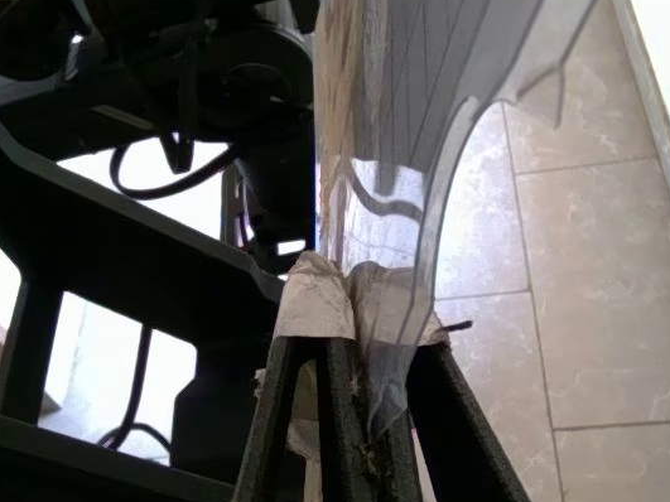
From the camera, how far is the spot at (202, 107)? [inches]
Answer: 21.0 in
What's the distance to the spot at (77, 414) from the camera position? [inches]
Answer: 64.9 in
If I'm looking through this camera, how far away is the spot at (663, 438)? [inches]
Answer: 55.0 in
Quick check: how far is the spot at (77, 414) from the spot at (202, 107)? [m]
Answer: 1.271 m
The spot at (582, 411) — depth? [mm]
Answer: 1459 mm
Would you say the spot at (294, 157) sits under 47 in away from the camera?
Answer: Yes
